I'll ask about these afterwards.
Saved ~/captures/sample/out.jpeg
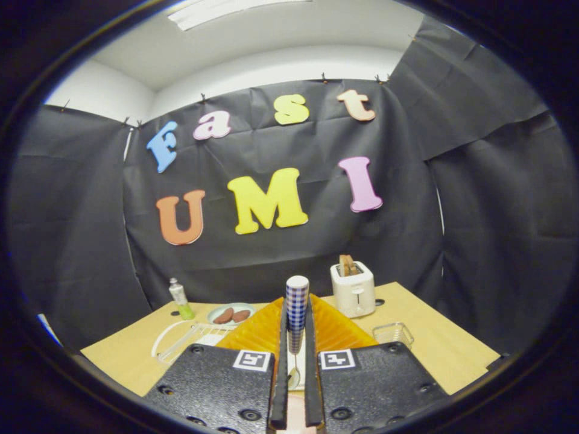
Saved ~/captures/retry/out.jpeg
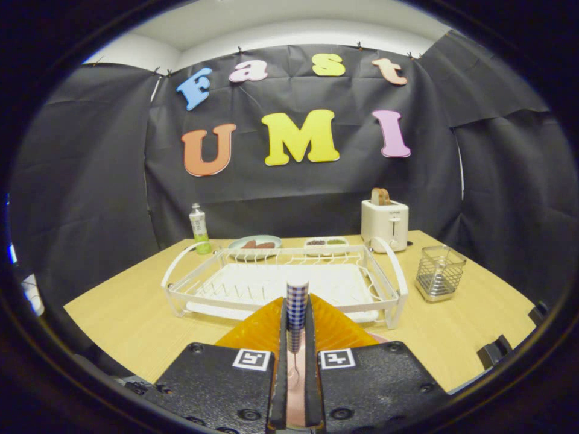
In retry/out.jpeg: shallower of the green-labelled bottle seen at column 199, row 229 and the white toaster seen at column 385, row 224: the white toaster
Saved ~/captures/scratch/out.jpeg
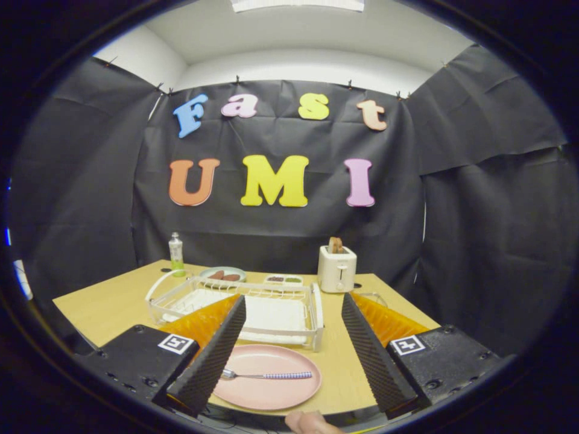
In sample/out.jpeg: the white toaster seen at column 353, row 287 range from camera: 0.52 m
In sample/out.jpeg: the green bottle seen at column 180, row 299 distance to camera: 0.59 m
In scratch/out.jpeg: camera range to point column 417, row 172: 0.99 m
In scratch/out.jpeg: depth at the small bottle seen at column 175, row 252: 0.68 m
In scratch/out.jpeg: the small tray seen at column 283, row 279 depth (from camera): 0.76 m
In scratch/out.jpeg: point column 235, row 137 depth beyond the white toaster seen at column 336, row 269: 0.33 m
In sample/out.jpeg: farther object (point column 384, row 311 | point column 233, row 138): point column 233, row 138
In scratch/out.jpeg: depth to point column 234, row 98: 0.98 m
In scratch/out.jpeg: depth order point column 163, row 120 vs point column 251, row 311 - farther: point column 163, row 120
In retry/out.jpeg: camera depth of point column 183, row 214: 0.88 m
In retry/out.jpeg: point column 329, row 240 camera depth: 0.73 m
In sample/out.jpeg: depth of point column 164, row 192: 0.89 m
